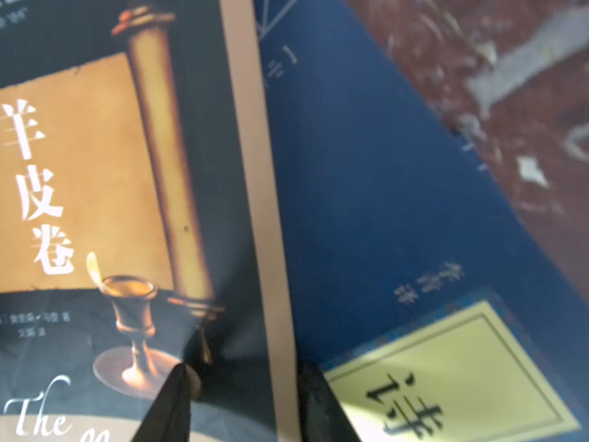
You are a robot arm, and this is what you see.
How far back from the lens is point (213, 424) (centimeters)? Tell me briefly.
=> Point (213, 424) appears at a camera distance of 10.2 cm.
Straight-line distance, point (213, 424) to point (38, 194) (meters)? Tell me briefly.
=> The segment joining point (213, 424) and point (38, 194) has a length of 0.083 m.
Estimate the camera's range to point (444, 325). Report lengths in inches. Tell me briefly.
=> In camera coordinates, point (444, 325) has a depth of 3.6 in.
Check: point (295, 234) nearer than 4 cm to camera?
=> No
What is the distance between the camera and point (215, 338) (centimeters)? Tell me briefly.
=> Point (215, 338) lies at roughly 9.5 cm from the camera.
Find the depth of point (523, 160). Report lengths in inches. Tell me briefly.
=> Point (523, 160) lies at roughly 3.6 in from the camera.
